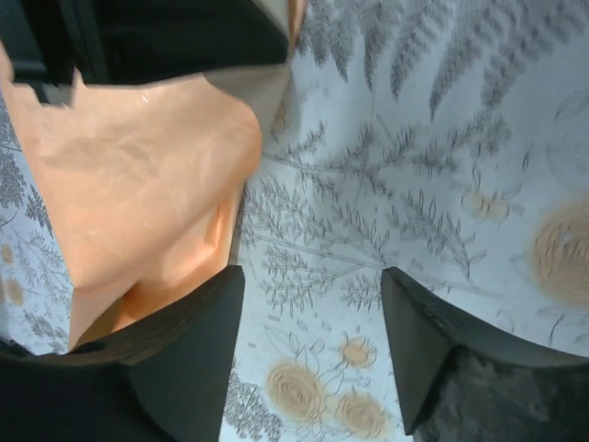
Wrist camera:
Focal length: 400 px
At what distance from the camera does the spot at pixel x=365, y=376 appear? 209 mm.
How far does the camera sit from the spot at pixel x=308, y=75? 191 mm.
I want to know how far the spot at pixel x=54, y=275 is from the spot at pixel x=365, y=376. 285 mm.
